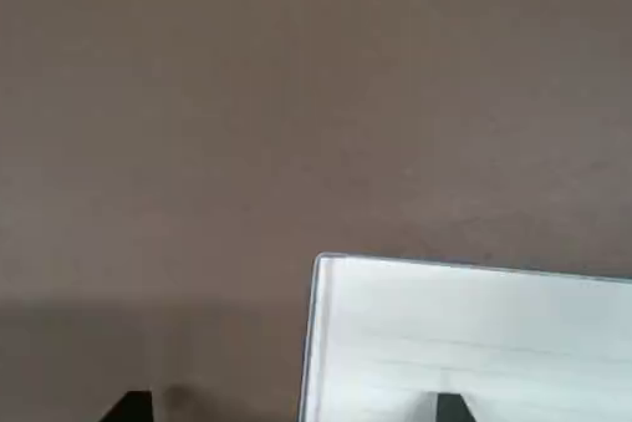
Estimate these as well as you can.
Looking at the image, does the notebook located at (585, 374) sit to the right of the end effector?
yes
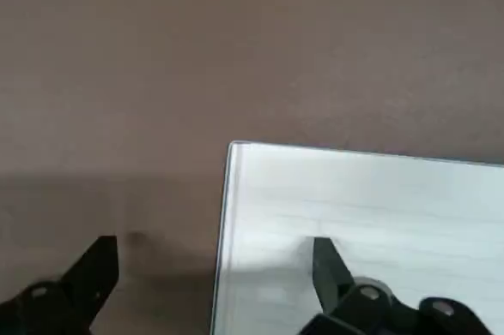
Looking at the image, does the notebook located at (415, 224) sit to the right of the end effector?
yes
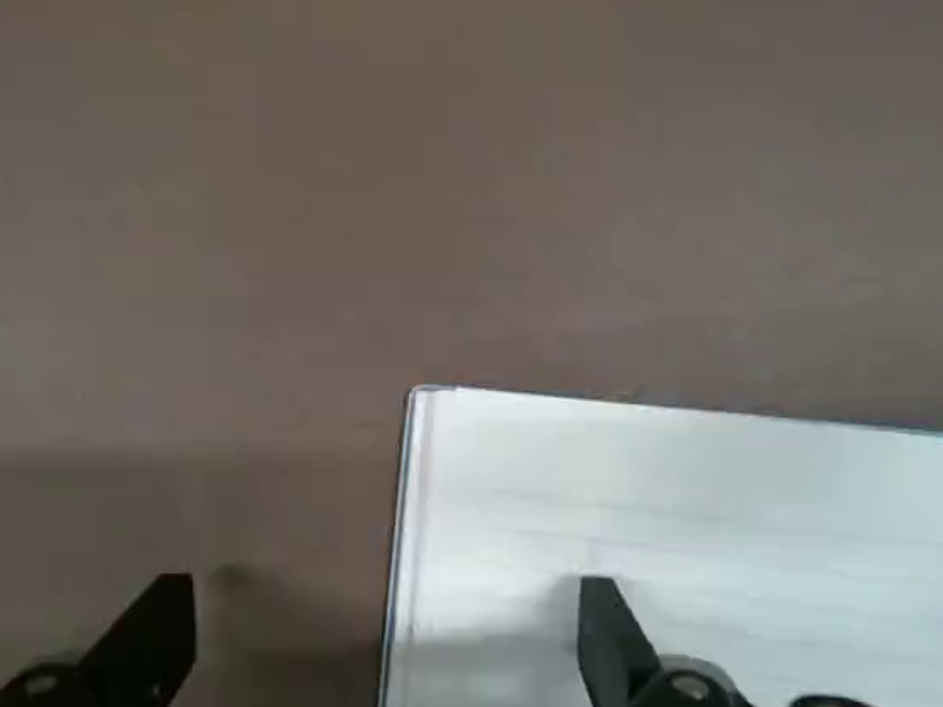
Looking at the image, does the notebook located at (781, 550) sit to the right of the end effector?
yes
